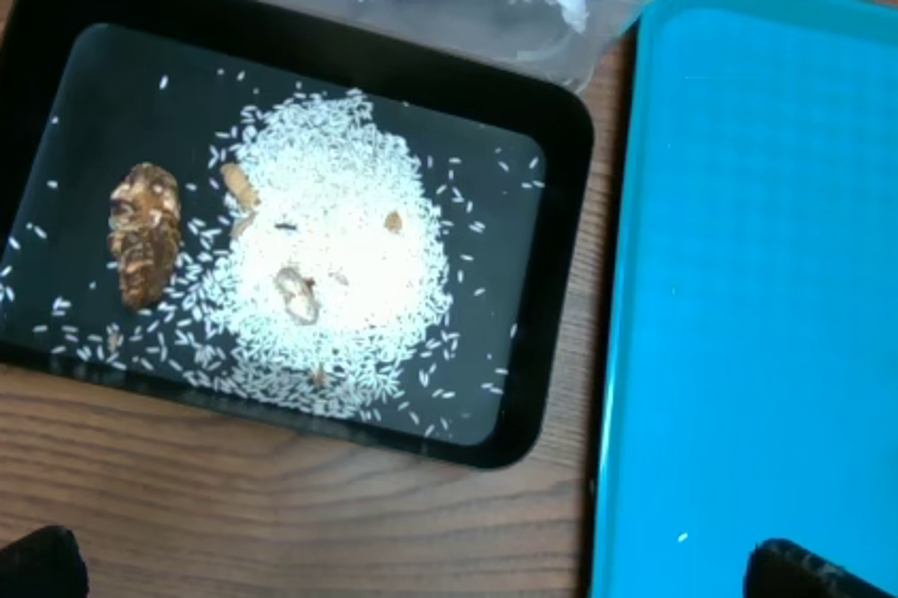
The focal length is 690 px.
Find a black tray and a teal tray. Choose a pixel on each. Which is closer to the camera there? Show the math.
Black tray: at (105, 20), depth ≈ 33.9 cm
Teal tray: at (862, 145), depth ≈ 39.4 cm
Compare the depths: 33.9 < 39.4
Answer: black tray
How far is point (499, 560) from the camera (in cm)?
33.4
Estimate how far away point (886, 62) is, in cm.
40.5
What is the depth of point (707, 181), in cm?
37.7
